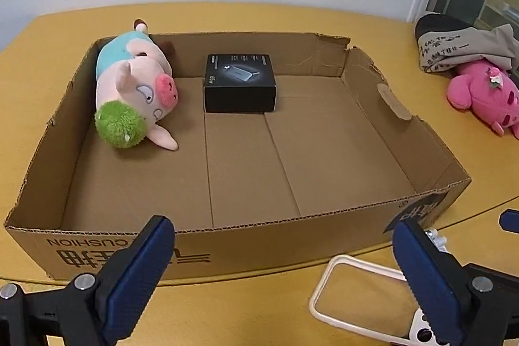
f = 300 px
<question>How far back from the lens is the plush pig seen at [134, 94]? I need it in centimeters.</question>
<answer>30.5</answer>
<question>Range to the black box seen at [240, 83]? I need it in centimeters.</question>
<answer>41.1</answer>
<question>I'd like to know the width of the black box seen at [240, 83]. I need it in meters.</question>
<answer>0.101</answer>
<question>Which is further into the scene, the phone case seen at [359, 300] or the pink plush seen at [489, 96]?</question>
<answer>pink plush</answer>
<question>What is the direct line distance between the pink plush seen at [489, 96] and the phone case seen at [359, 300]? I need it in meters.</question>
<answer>0.508</answer>
